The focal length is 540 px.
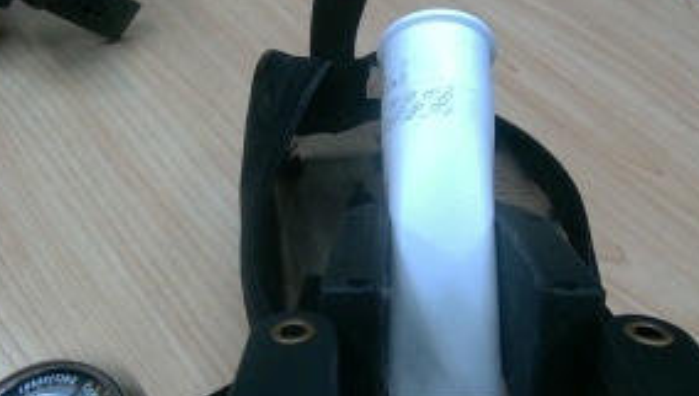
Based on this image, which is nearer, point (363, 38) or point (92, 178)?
point (92, 178)

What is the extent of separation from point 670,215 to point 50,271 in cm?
26.9

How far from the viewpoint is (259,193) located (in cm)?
15.3

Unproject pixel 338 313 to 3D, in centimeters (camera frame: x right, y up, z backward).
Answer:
(-0.1, -1.7, -7.6)

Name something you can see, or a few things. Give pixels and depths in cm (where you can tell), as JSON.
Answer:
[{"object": "open black pouch", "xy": [276, 178]}, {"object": "white tube", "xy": [436, 215], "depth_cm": 9.9}]

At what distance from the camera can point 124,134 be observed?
0.253 metres

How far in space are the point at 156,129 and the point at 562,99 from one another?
21.2cm

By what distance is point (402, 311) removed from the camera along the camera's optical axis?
0.306ft

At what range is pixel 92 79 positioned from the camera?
0.275 m

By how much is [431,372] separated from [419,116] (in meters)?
0.052

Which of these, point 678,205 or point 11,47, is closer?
point 678,205

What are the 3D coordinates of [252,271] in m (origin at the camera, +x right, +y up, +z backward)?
(-0.023, -0.018, -0.128)

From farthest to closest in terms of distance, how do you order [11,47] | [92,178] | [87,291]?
[11,47] → [92,178] → [87,291]

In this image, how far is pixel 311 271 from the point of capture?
0.693 ft

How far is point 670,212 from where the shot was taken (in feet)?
0.808

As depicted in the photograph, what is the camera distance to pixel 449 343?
90mm

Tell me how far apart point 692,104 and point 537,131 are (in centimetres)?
10.7

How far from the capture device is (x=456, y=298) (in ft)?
0.302
